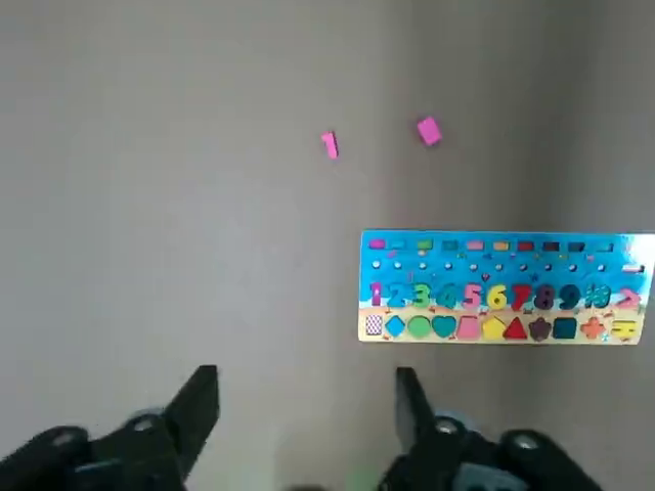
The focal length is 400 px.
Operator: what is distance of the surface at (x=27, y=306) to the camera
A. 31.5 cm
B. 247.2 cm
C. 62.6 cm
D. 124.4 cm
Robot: C. 62.6 cm
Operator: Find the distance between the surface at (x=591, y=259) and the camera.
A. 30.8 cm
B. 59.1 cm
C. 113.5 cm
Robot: B. 59.1 cm
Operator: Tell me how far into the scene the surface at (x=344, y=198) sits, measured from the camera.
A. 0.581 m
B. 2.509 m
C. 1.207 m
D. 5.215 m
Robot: A. 0.581 m
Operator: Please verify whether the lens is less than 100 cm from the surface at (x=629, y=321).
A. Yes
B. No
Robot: A. Yes
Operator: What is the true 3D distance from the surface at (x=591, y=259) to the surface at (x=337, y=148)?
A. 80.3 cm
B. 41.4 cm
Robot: B. 41.4 cm
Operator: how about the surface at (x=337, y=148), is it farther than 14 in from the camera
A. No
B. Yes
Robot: B. Yes
